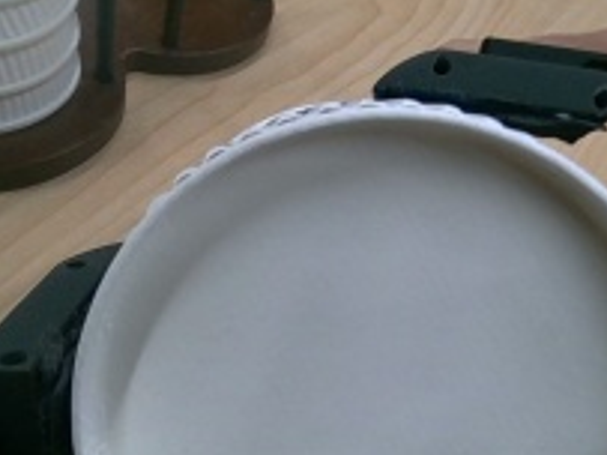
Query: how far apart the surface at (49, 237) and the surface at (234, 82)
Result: around 118mm
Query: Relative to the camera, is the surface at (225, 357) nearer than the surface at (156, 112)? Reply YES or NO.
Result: YES
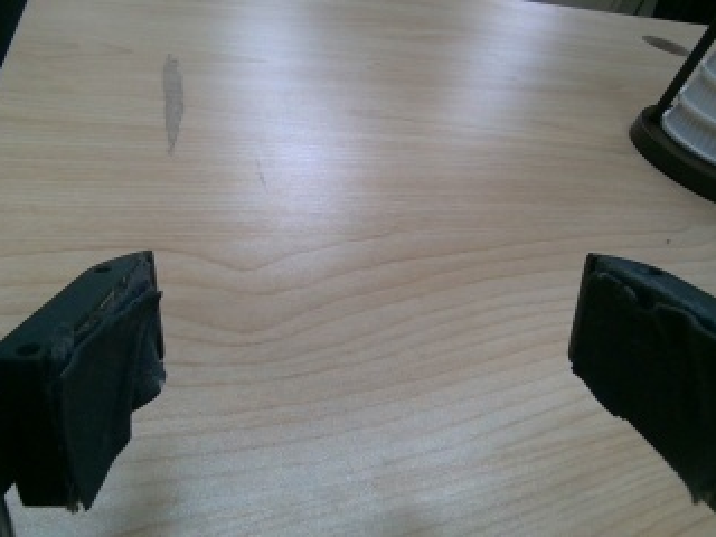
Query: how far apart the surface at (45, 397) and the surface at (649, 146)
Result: around 325mm
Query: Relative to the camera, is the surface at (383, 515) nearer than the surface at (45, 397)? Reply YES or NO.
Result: NO
